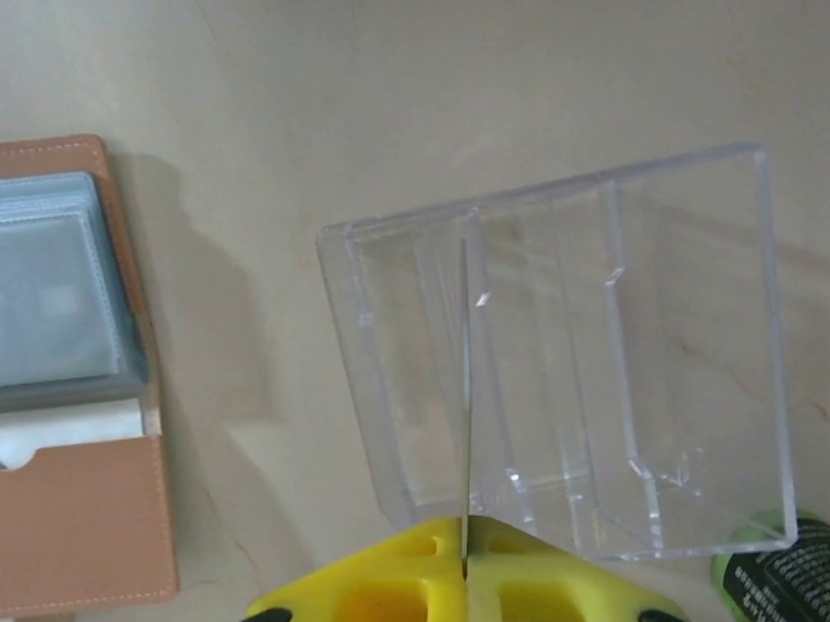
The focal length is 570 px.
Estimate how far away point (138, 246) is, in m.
0.189
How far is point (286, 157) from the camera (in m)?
0.184
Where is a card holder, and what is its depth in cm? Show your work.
Location: (84, 525)
Edges: (89, 135), (89, 608)
Size in pixels = 608 - 135 = 473 px
Real size ≈ 15.9 cm
Depth = focal length × real size / size in pixels = 570 × 15.9 / 473 = 19.2 cm
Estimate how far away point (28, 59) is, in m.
0.177
